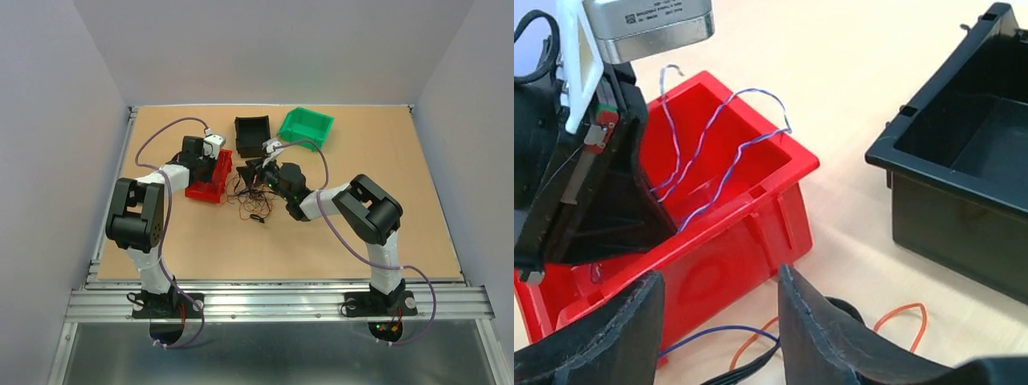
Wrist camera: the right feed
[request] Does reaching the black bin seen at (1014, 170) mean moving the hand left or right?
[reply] right
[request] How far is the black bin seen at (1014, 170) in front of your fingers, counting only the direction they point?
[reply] approximately 0.121 m
